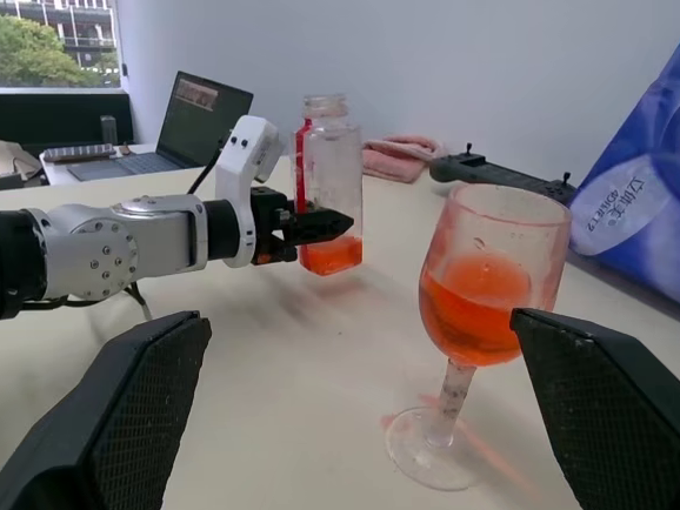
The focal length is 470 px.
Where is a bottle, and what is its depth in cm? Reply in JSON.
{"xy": [328, 141], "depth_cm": 38.8}
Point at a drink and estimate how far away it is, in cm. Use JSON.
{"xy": [466, 306], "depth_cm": 22.7}
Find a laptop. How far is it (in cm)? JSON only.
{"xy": [205, 108], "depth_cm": 101.2}
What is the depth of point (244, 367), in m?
0.36
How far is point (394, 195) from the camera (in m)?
0.73
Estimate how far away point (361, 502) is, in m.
0.27
